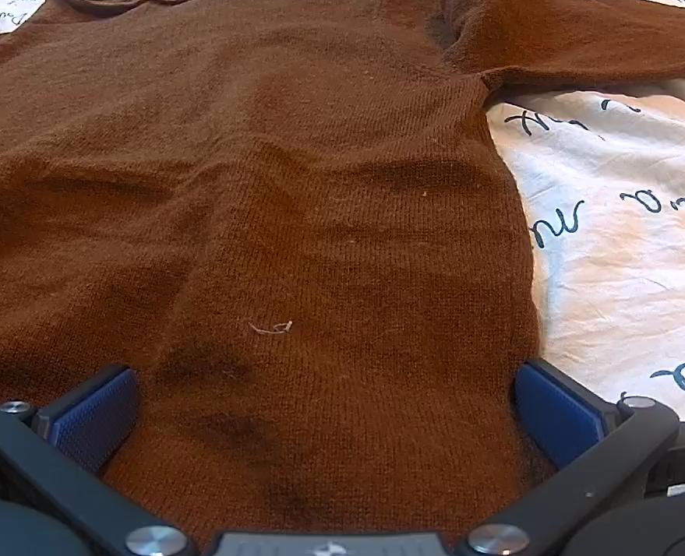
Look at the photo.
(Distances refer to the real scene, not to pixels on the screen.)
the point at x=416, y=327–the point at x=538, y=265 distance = 5 centimetres.
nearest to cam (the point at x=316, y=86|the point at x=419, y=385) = The point at x=419, y=385.
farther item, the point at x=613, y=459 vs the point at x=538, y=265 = The point at x=538, y=265.
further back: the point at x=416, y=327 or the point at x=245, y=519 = The point at x=416, y=327.
